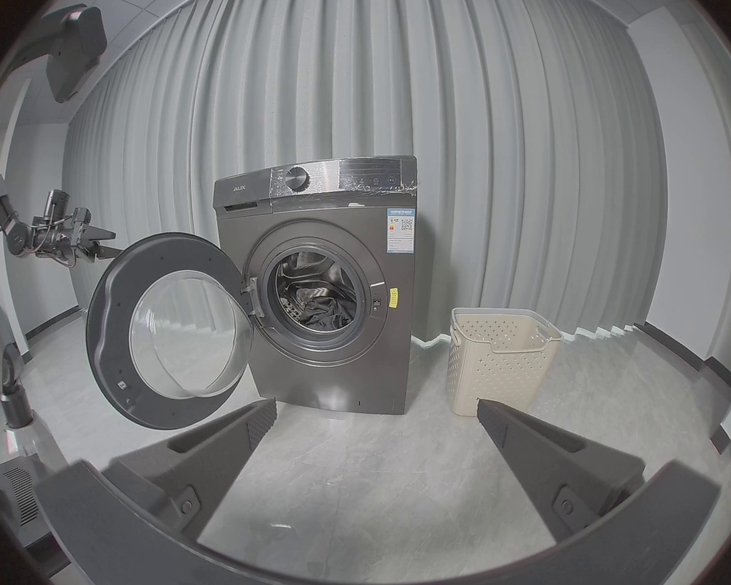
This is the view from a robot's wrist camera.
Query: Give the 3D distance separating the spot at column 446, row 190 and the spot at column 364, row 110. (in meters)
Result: 0.560
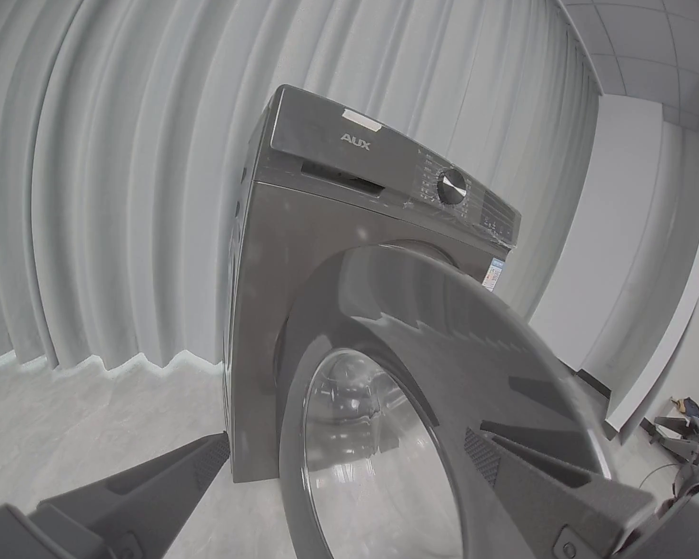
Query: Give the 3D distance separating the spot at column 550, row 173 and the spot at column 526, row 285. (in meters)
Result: 0.939
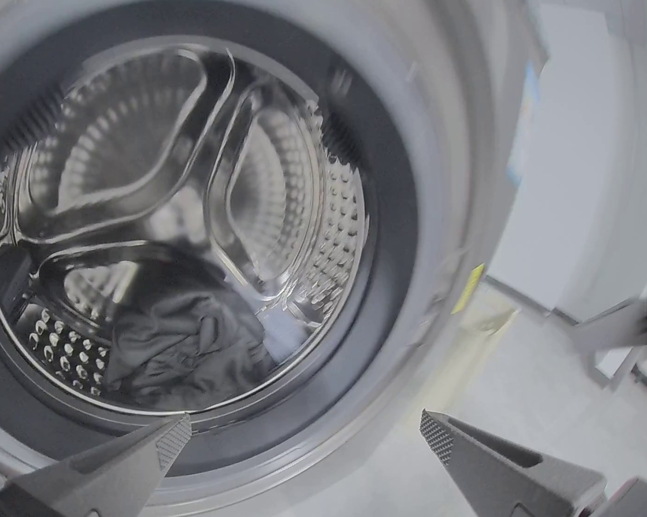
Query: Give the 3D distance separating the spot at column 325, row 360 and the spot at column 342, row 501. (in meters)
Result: 0.403
